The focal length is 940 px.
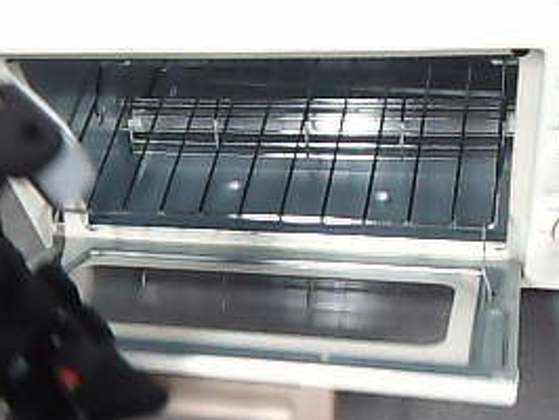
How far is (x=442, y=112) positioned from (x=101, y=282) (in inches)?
9.96

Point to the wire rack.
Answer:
(280, 158)

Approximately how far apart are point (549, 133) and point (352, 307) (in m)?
0.181

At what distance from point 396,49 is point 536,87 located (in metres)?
0.067

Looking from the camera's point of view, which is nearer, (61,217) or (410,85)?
(61,217)

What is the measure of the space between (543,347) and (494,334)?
0.056 meters

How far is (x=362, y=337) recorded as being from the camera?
1.890 ft

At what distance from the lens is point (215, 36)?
46.0 centimetres

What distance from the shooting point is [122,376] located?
41.2 centimetres

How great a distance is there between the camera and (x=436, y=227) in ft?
1.794

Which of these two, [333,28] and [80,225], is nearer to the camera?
[333,28]

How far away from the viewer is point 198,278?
2.035ft

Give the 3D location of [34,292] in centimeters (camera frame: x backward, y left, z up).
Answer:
(-38.8, 10.2, -3.4)

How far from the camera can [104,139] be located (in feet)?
2.066

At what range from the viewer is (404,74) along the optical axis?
25.78 inches

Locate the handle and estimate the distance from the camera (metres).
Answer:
(249, 410), 0.519 metres

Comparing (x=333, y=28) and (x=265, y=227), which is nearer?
(x=333, y=28)

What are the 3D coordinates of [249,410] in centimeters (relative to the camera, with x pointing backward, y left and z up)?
(-51.9, 1.7, -11.2)

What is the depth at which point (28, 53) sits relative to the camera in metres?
0.479
